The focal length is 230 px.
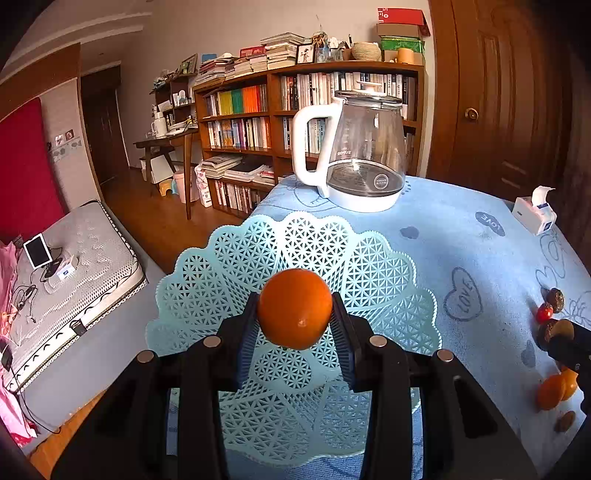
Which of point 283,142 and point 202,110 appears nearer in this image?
point 283,142

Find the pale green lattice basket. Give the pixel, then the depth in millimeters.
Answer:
(229, 266), 209 millimeters

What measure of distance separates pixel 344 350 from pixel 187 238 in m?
1.822

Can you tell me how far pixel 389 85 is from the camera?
790 millimetres

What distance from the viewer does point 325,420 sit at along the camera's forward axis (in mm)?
120

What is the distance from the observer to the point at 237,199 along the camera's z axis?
72.00 inches

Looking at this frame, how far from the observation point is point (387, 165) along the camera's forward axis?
313mm

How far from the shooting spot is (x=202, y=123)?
1.585 metres

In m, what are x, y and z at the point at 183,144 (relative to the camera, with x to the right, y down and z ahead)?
(-0.899, -0.792, 1.592)

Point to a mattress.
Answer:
[74, 259]

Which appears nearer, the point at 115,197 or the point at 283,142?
the point at 283,142

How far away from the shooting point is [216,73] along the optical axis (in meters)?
1.191

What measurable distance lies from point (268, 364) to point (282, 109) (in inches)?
53.13

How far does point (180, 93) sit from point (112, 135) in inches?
134.64

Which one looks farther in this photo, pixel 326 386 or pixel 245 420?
pixel 326 386

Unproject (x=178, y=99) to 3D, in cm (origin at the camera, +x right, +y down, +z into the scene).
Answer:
(-112.7, -140.6, 171.6)

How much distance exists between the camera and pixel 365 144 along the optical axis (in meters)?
0.302

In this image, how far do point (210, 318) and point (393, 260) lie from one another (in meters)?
0.170

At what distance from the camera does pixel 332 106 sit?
28.6 cm
